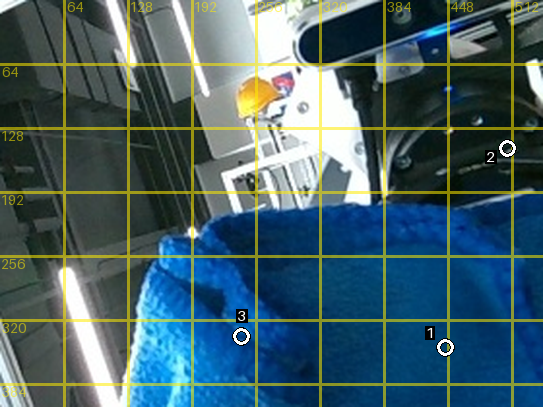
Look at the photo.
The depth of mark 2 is 24.3 cm.
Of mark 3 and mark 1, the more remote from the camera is mark 1.
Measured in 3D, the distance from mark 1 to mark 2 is 9.7 cm.
